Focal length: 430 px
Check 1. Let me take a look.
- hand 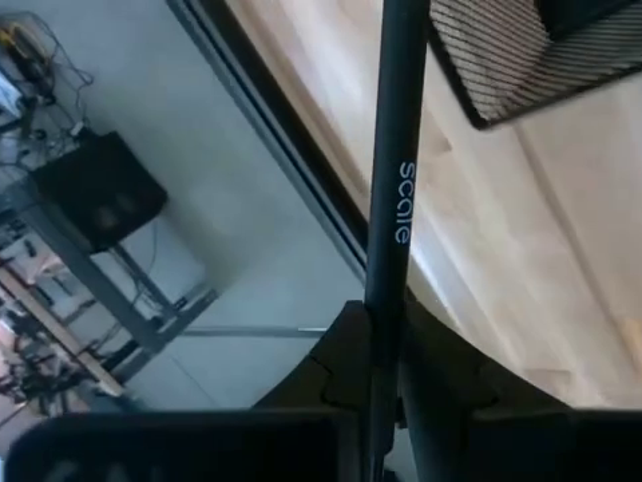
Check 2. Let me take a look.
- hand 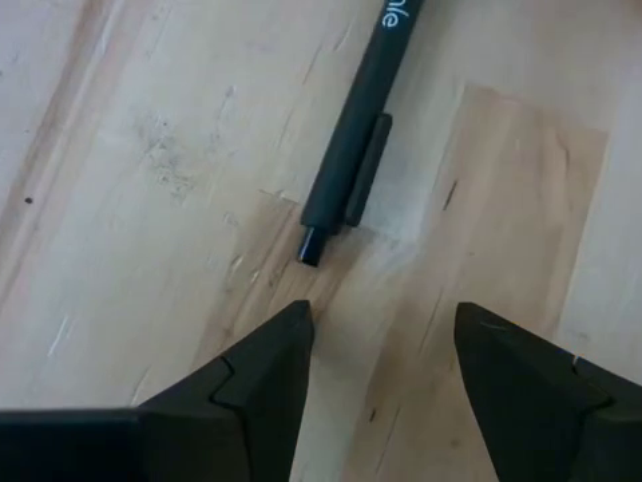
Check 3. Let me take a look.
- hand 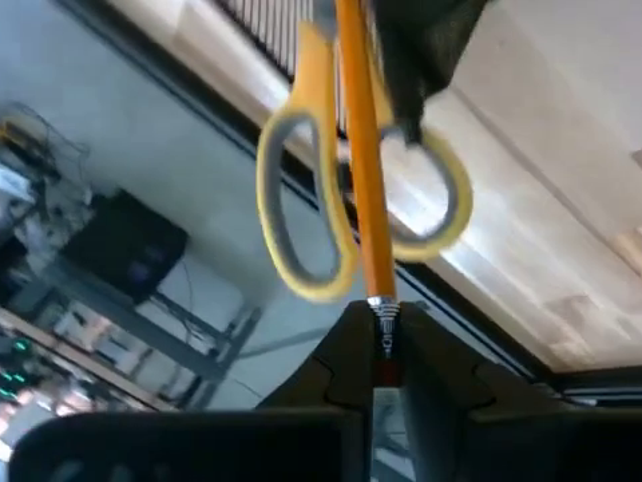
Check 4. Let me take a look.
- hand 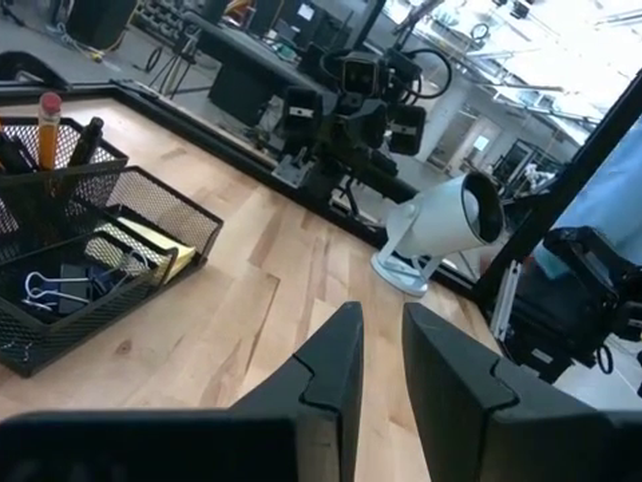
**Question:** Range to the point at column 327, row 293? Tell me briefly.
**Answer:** It's roughly 1.4ft from the lens.

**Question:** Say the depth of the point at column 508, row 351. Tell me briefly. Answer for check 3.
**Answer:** About 1.3ft from the camera.

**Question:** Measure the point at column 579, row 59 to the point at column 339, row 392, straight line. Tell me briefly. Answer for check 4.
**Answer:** Roughly 13.8ft.

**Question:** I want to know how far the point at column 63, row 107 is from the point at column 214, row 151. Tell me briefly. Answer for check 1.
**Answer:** Straight line: 4.1ft.

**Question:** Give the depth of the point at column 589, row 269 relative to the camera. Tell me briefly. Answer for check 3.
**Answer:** It's about 1.0ft away.

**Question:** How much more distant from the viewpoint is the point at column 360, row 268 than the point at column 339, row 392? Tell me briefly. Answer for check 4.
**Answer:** About 1.5ft.

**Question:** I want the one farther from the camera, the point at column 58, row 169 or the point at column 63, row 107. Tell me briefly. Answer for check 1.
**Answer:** The point at column 63, row 107.

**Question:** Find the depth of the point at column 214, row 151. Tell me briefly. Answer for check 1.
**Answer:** Around 6.7ft.

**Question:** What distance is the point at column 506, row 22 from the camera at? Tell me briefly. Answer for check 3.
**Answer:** About 0.7ft.

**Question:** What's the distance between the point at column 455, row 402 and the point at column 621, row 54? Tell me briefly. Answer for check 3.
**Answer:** I'd say 0.7ft.

